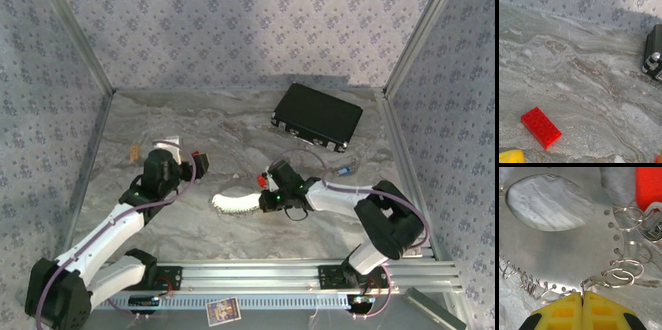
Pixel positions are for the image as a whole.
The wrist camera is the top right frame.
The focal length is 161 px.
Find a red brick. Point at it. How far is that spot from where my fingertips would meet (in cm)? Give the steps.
Where the fingertips would meet: at (591, 158), depth ~ 9.3 cm
Red brick: at (541, 127), depth ~ 24.9 cm
Ahead = object depth - fingertip depth = 24.9 - 9.3 = 15.6 cm
Right of the fingertips ~ -7.6 cm
Down from the fingertips ~ 1.1 cm
Distance = sqrt(ahead**2 + right**2 + down**2) = sqrt(15.6**2 + (-7.6)**2 + 1.1**2) = 17.4 cm
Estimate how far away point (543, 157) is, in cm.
24.6
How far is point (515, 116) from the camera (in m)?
0.265
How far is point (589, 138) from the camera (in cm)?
28.8
